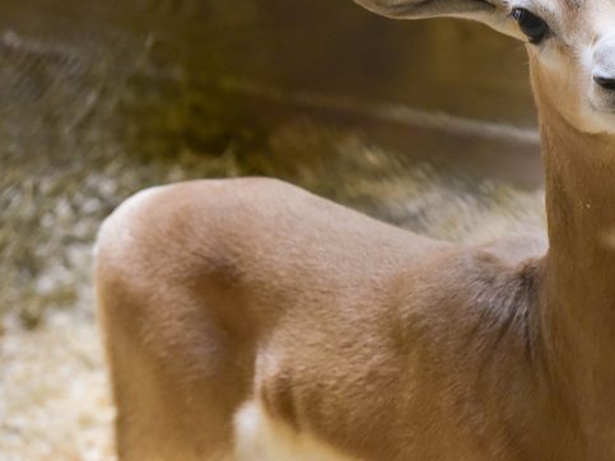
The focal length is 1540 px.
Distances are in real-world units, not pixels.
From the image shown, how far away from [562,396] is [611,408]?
48 mm

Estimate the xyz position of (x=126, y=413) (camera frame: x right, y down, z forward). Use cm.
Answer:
(-20, 20, 172)

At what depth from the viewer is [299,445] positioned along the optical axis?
63.4 inches

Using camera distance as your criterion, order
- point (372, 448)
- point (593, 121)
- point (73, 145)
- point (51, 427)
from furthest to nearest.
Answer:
point (73, 145) > point (51, 427) > point (372, 448) > point (593, 121)

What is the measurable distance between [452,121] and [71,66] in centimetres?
78

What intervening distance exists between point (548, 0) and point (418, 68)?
182 centimetres

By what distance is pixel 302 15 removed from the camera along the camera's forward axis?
3176 millimetres

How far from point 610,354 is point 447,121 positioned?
1701 mm

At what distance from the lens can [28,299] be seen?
2776 millimetres

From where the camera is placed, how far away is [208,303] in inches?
65.1

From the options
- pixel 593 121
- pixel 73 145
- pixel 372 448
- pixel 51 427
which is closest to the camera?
pixel 593 121

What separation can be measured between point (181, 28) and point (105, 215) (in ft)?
1.71

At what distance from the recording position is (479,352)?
4.95ft

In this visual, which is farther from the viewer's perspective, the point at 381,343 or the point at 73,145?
the point at 73,145

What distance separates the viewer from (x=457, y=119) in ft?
10.2

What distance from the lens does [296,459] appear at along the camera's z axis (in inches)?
64.1

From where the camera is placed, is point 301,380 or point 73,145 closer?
point 301,380

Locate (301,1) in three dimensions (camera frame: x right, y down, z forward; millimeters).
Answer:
(-13, -473, 3185)

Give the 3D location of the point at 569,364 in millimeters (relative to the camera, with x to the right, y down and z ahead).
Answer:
(249, 128, 1455)

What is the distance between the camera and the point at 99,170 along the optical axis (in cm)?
300

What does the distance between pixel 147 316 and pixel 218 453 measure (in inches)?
6.5

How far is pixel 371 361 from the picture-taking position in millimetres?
1555

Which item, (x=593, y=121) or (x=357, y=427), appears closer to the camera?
(x=593, y=121)
